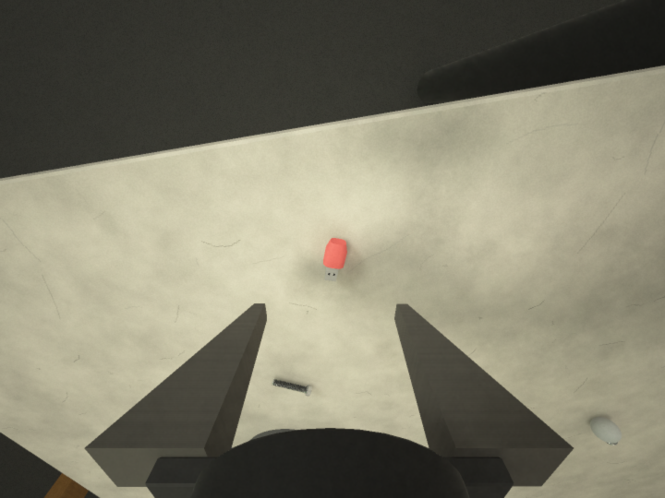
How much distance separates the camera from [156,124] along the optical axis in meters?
0.854

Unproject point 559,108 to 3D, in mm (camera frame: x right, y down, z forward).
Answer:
(120, -75, 135)

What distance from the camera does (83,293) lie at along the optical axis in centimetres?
19.3

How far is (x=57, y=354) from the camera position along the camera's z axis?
226 mm

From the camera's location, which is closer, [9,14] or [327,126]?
[327,126]

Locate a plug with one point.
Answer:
(334, 257)

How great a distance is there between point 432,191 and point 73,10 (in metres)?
1.154

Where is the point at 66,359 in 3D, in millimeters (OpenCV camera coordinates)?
(-238, 99, 229)

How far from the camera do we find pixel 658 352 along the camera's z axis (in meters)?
0.232

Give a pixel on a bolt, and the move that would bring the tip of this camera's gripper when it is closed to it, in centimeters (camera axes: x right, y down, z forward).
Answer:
(293, 386), offset (-3.7, 10.1, 11.6)

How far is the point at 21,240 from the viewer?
0.559ft

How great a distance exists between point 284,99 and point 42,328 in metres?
0.828

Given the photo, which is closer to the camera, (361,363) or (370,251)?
(370,251)

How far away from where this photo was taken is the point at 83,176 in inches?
5.92

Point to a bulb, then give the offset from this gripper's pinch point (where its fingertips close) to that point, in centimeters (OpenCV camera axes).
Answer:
[606,430], offset (28.8, 16.0, 14.1)

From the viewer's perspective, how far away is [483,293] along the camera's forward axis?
197 millimetres

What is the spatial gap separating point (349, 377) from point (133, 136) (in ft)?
3.503

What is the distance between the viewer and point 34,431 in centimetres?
28.7

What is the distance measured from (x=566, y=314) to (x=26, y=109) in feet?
4.707

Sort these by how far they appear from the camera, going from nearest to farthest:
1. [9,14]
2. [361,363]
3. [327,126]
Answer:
[327,126] → [361,363] → [9,14]
